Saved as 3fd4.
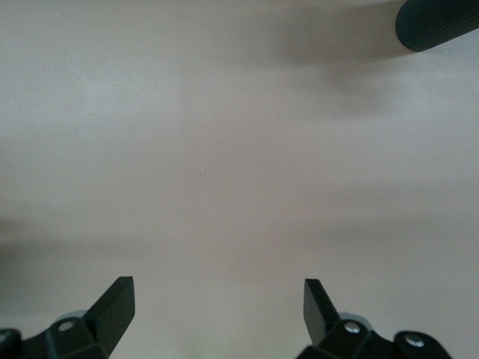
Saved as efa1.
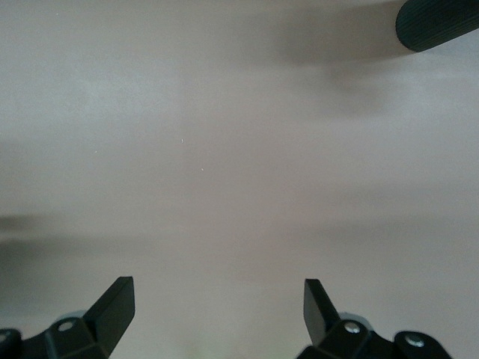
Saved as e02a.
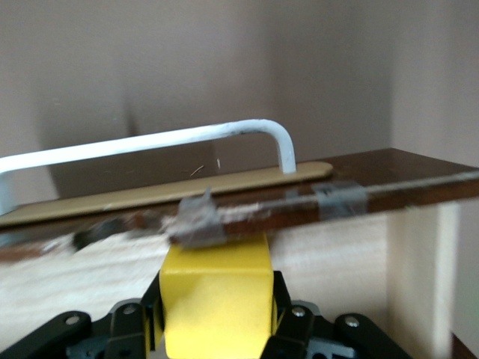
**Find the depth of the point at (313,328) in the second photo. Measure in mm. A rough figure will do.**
Measured from the camera, the point at (313,328) in the second photo is 125 mm away.

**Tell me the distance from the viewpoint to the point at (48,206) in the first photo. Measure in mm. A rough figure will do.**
In camera coordinates, the point at (48,206) in the first photo has a depth of 587 mm.

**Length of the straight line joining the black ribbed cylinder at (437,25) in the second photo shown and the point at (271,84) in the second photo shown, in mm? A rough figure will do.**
distance from the black ribbed cylinder at (437,25) in the second photo shown to the point at (271,84) in the second photo shown is roughly 263 mm

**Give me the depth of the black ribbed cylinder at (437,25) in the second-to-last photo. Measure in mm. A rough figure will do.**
The black ribbed cylinder at (437,25) in the second-to-last photo is at a depth of 413 mm.

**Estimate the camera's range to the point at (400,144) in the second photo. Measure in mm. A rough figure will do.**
Measured from the camera, the point at (400,144) in the second photo is 557 mm away.

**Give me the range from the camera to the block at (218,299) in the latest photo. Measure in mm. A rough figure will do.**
The camera is separated from the block at (218,299) in the latest photo by 125 mm.

